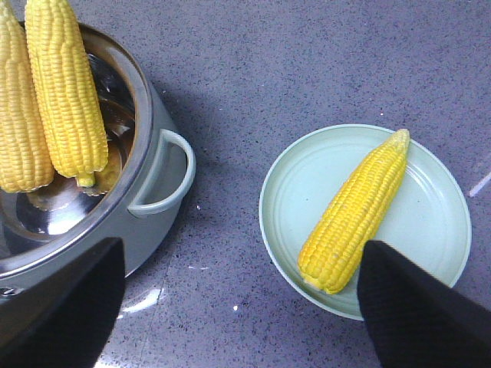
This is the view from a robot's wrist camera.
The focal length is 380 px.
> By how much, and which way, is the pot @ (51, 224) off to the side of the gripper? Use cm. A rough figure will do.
Left 19 cm.
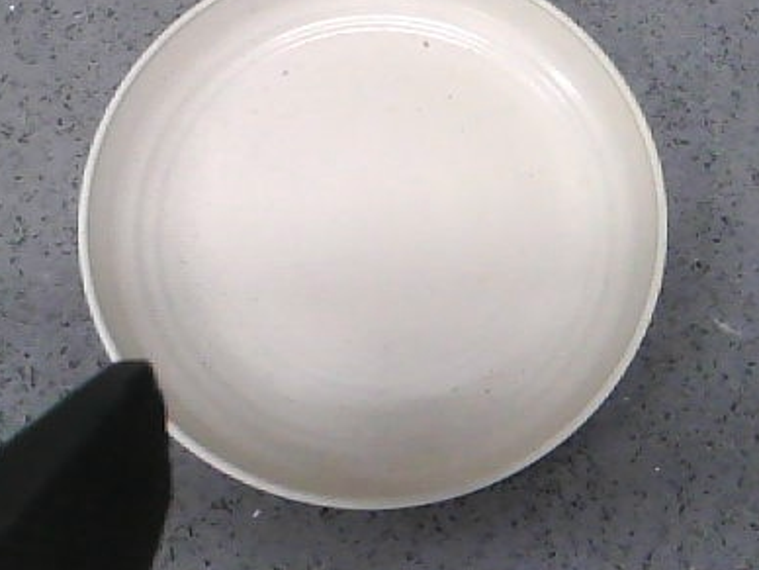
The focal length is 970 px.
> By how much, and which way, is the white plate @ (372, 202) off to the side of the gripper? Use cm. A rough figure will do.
Left 3 cm.
